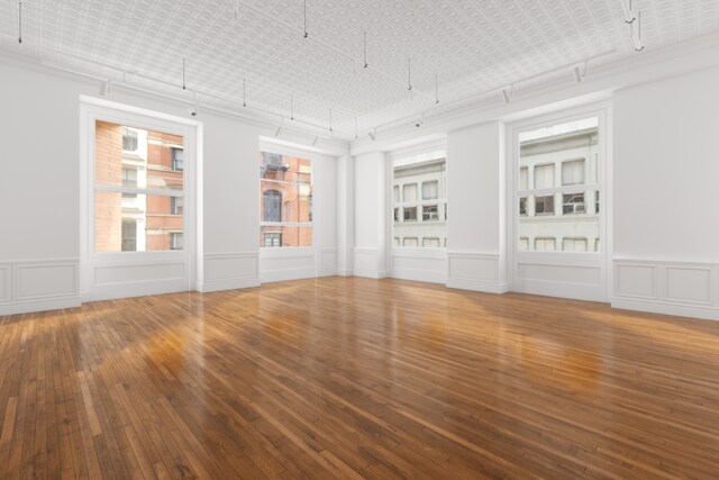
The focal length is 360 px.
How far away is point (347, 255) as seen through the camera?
32.1 ft

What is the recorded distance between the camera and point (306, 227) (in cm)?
928

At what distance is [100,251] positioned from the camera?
19.9ft

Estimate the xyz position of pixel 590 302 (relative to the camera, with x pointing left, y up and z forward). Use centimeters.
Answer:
(-371, -101, 580)

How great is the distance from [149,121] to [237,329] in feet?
15.1

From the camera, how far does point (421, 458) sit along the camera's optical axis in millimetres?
1772

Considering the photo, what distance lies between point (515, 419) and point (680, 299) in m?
4.37

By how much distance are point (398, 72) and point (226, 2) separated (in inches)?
103

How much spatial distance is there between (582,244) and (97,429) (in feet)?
21.9

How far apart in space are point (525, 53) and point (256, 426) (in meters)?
5.53

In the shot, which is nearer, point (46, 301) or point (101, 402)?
point (101, 402)

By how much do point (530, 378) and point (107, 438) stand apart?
9.15 ft

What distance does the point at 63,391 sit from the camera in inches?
99.4

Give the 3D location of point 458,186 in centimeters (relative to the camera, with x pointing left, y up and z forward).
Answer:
(-202, 110, 734)

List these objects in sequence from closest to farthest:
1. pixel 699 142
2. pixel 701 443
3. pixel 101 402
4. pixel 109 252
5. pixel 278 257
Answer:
pixel 701 443, pixel 101 402, pixel 699 142, pixel 109 252, pixel 278 257

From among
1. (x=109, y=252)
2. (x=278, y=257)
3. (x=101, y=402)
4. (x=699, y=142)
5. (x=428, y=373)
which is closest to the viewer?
(x=101, y=402)

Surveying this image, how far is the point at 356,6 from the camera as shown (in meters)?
3.92

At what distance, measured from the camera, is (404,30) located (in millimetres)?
4402

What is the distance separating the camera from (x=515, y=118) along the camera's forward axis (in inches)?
264

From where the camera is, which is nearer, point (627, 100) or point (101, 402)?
point (101, 402)

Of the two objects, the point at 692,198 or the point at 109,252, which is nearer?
the point at 692,198

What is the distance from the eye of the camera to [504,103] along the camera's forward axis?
6.53m

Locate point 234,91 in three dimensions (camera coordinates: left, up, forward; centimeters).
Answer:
(217, 257, 627)
